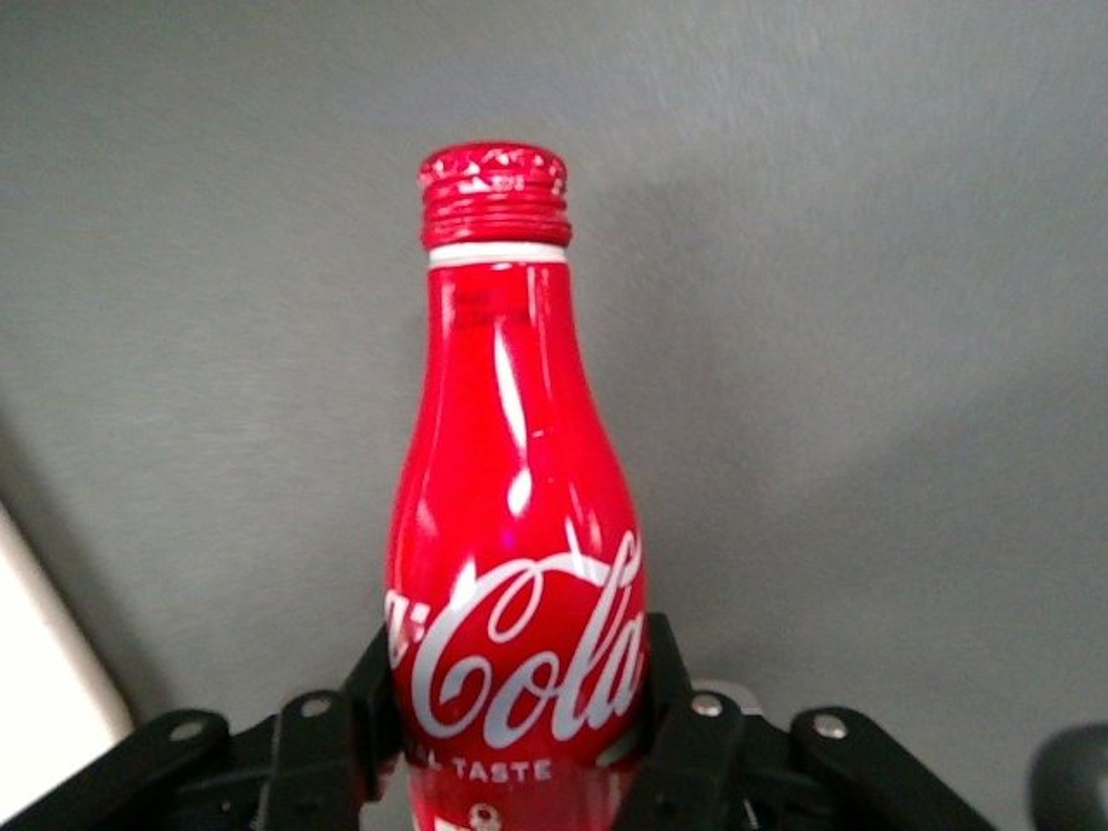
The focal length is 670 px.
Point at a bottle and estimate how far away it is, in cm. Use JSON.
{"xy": [513, 580], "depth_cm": 10.1}
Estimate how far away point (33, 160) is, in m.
0.184
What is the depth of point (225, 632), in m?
0.192
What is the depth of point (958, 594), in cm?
18.1
